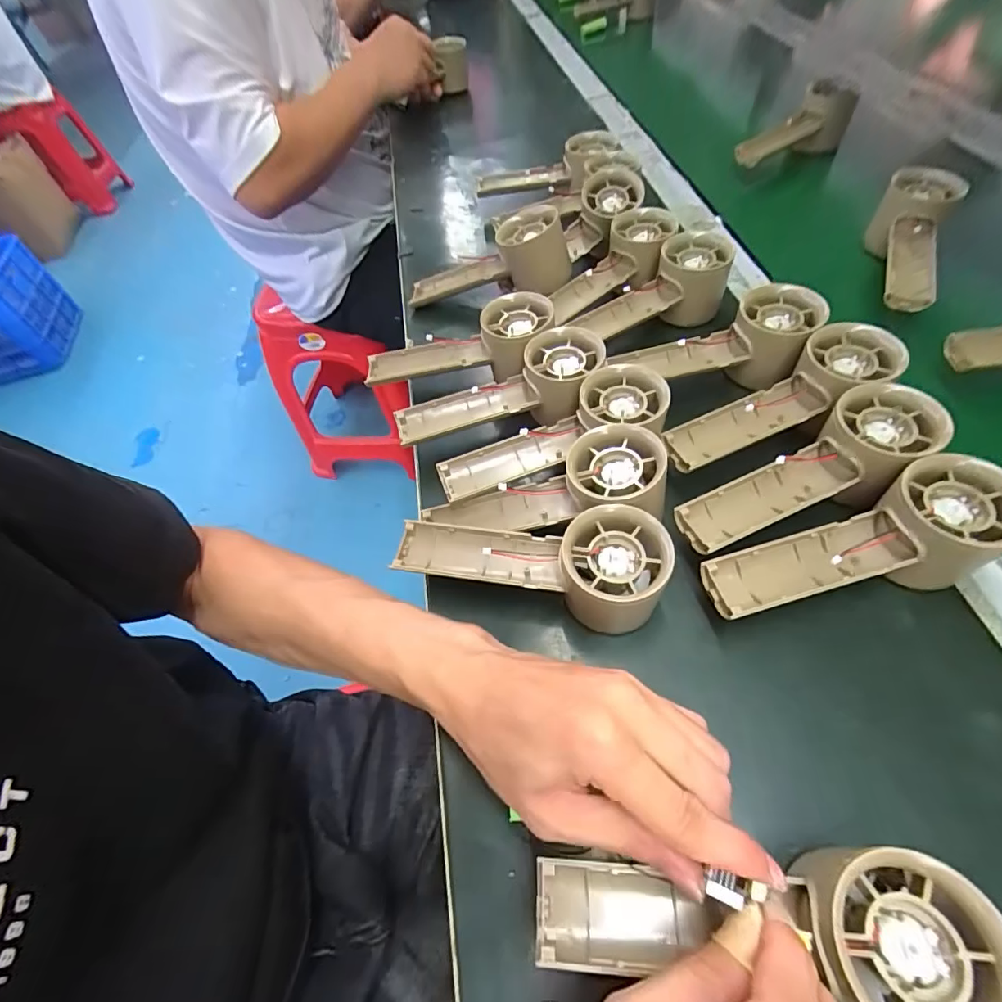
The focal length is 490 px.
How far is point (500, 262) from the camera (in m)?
0.43
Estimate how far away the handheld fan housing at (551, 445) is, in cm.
32.7
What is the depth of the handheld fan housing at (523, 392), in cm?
36.1
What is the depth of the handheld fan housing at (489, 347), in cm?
39.5
